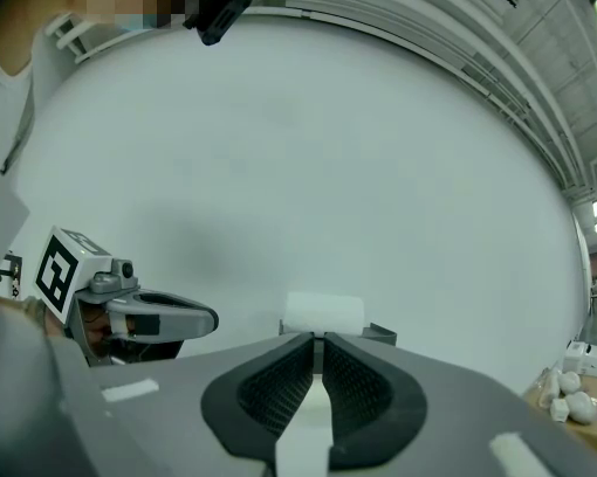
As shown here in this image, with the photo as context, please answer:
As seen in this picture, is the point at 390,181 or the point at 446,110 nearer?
the point at 390,181

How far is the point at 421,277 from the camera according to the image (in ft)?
0.967

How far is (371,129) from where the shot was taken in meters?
0.374

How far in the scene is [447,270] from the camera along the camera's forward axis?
0.987 feet

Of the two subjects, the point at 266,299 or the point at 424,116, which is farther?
the point at 424,116

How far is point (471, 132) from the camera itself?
1.407 ft

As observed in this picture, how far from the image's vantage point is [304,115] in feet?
1.201

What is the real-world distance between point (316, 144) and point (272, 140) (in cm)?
9.2

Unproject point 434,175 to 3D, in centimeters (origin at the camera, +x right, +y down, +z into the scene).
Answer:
(33.7, -16.4, 35.6)

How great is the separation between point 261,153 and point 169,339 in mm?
329

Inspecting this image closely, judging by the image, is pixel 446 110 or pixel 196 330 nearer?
pixel 196 330

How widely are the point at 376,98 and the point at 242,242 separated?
0.534 metres

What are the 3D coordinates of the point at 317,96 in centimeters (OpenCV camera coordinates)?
(3.9, -36.6, 38.7)

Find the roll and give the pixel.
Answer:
[323, 311]

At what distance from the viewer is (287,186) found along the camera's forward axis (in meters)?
0.321

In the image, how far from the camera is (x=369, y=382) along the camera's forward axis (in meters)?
0.055

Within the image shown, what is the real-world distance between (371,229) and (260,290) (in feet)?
0.737

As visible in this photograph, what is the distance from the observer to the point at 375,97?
1.353 ft
